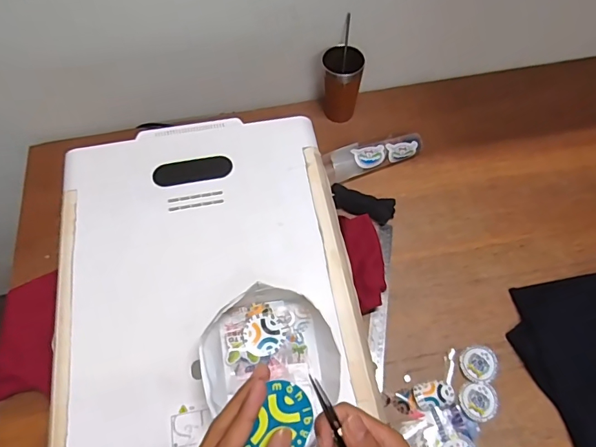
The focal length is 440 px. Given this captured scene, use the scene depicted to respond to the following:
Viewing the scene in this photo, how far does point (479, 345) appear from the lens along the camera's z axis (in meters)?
0.727

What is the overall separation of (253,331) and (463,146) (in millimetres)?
636

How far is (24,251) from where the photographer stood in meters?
0.832

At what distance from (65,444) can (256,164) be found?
17.52 inches

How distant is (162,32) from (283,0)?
0.294 meters

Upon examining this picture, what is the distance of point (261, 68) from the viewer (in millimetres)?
1063

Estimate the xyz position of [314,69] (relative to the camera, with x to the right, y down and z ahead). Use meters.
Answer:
(0.040, -0.366, 1.040)

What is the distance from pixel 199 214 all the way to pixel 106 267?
14.8 centimetres

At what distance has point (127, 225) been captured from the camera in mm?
656

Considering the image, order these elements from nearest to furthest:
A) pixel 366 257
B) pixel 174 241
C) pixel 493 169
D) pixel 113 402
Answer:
pixel 113 402
pixel 174 241
pixel 366 257
pixel 493 169

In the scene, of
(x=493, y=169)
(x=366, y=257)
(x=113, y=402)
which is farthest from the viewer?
(x=493, y=169)

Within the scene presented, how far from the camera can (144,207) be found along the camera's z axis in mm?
668

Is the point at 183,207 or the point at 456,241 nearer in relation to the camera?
the point at 183,207

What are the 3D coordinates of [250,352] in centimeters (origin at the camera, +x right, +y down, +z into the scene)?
(-6.0, 16.2, 55.1)

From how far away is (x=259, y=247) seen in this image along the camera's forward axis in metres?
0.652

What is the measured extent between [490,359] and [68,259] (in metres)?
0.670

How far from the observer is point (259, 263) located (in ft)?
2.121

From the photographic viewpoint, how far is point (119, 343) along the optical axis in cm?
59.7

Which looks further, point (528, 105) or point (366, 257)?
point (528, 105)

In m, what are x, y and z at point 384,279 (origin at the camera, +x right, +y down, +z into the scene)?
(0.156, 0.101, 0.785)

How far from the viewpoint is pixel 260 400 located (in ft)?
1.041

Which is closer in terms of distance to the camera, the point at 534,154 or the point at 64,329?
the point at 64,329

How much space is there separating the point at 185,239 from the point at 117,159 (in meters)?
0.180
